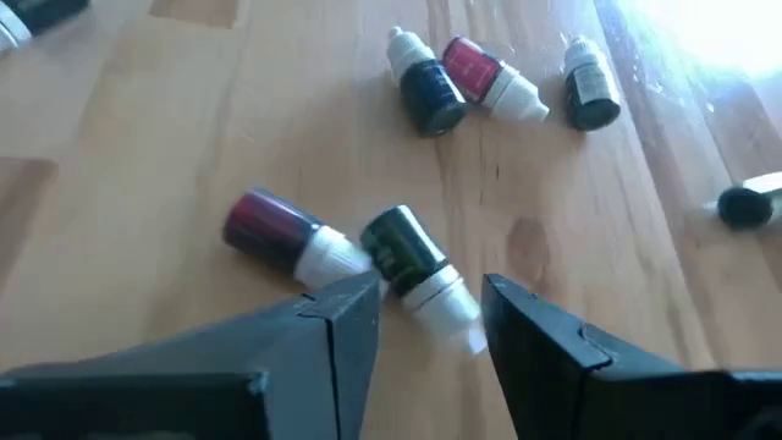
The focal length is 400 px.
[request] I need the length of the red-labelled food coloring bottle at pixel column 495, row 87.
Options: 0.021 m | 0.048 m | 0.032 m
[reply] 0.048 m
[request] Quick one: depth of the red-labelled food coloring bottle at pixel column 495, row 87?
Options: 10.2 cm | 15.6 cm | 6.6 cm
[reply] 15.6 cm
